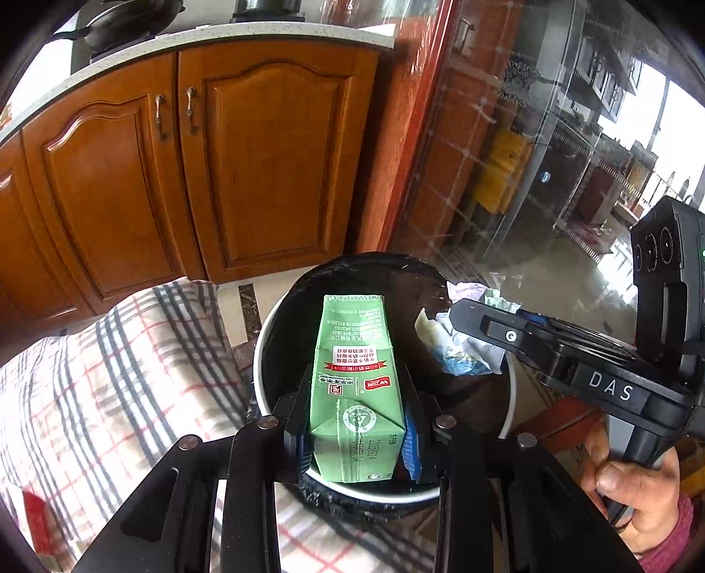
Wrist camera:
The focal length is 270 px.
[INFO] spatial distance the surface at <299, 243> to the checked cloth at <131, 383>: 68.2cm.
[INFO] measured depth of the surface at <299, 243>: 79.3cm.
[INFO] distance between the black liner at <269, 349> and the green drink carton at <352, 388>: 9.1cm.
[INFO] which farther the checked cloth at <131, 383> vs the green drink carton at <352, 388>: The checked cloth.
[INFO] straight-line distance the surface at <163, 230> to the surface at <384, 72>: 68.4cm.
